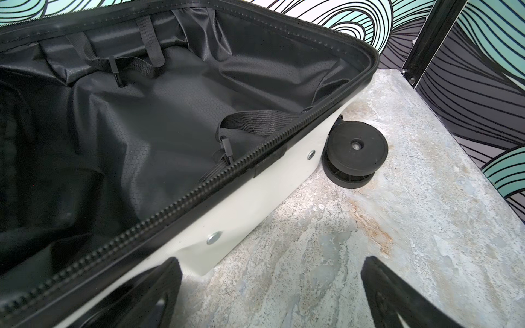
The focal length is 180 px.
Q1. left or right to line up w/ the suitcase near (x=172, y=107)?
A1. left

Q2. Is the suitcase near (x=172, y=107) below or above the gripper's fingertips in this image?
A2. above

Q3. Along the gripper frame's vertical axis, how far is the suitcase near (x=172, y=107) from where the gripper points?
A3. up 37mm

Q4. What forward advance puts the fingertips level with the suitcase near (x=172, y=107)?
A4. 202mm

